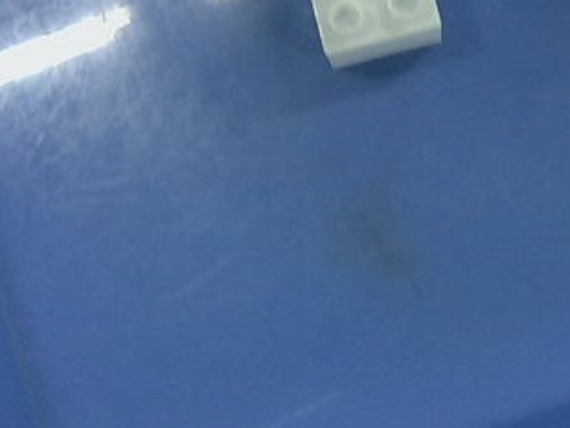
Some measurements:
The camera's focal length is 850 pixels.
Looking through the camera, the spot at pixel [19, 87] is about 262 mm away.
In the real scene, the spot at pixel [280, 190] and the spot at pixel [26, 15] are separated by 94 mm, point to point.
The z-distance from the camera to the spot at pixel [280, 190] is 246 mm.
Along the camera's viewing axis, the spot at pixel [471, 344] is 236 mm out.
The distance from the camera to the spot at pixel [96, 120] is 257 mm.
